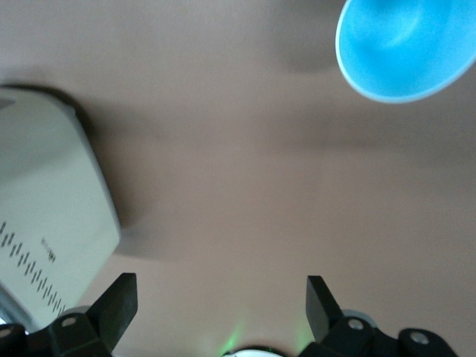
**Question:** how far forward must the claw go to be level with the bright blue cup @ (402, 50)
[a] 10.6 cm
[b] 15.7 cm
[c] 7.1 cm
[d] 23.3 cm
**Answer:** c

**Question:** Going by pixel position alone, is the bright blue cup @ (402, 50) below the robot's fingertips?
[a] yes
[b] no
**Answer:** b

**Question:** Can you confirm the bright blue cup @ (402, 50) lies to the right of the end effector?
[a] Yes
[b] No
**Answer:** a

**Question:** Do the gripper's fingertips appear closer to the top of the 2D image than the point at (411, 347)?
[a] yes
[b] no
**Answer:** a

